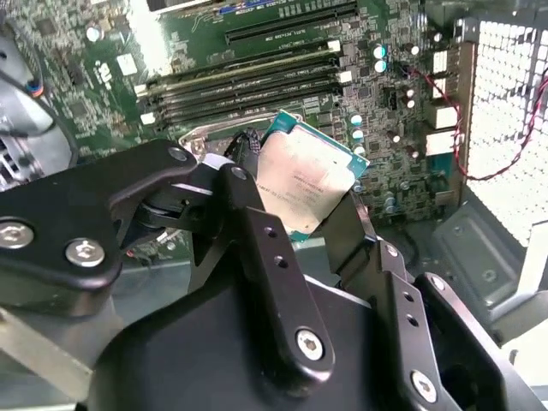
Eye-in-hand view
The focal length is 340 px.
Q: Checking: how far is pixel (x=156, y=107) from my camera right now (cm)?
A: 25.7 centimeters
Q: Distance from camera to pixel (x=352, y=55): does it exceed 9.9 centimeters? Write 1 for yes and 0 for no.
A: 1
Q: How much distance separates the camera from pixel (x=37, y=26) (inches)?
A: 9.4 inches
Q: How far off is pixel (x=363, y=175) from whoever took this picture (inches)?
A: 11.5 inches
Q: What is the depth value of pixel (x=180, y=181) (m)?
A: 0.104 meters
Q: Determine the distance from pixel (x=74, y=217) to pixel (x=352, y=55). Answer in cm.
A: 22.5 centimeters
